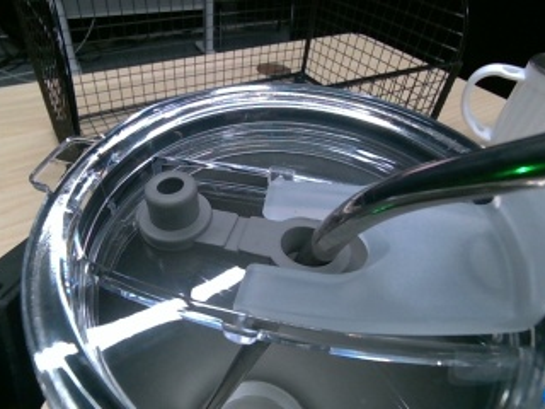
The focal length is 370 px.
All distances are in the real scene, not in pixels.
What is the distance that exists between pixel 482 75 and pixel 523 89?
0.038 metres

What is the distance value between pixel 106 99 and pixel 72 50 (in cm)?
169.2

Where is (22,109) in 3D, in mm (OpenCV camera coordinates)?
(-269, -102, 378)

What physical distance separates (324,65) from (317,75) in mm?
42

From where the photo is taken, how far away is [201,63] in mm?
517

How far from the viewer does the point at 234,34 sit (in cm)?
233.1

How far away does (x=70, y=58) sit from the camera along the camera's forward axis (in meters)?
1.746

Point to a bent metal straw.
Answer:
(467,162)

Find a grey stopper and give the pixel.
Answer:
(172, 200)

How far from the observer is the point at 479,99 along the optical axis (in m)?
0.523

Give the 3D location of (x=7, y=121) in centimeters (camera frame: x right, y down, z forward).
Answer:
(-27.1, -8.5, 35.8)

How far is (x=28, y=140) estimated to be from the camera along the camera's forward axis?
0.339 m

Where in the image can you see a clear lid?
[227, 212]

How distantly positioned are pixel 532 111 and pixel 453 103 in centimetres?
18.1

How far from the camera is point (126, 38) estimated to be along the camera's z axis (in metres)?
2.040

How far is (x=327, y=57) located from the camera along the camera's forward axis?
23.04 inches

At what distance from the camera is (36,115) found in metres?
0.373
